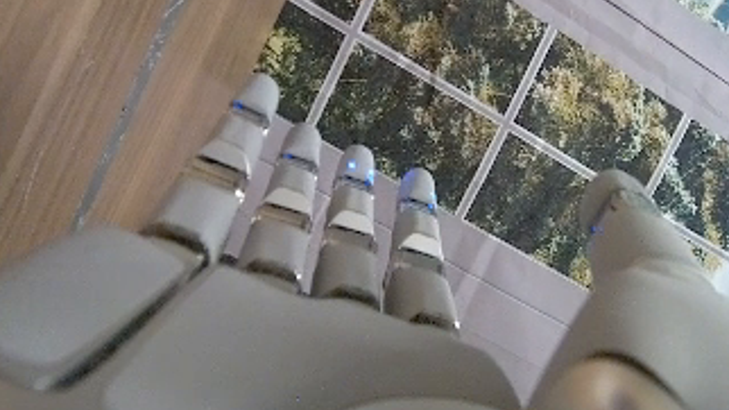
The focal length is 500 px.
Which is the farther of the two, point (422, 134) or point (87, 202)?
point (422, 134)

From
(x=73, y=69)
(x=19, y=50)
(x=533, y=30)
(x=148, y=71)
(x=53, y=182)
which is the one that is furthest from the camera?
(x=533, y=30)

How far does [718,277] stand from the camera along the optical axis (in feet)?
1.950

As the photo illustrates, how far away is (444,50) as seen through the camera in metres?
0.555

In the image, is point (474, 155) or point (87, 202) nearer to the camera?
point (87, 202)

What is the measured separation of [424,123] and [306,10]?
17.3 centimetres

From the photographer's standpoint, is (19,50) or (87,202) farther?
(87,202)

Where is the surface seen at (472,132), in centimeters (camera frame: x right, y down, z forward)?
(12.7, -7.8, 56.8)

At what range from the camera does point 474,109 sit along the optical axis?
564 mm

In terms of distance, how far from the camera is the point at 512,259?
1.934 ft

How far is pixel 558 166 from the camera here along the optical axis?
1.881 ft

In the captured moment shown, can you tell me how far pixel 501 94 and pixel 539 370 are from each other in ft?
1.038

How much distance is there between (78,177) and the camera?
0.295 metres

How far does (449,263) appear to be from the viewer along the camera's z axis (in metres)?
0.589

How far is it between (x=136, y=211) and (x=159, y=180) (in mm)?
29

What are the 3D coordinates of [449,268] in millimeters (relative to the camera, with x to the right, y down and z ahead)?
(103, 68, 590)

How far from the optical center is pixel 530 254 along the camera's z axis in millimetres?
589

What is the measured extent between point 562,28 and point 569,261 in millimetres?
256

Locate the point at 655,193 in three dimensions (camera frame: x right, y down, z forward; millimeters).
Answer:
(358, -13, 580)

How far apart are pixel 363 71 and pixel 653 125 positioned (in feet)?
1.154

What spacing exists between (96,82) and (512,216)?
0.448m

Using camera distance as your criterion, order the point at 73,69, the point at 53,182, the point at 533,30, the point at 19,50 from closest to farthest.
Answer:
1. the point at 19,50
2. the point at 73,69
3. the point at 53,182
4. the point at 533,30

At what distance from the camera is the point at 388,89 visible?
56.3 cm
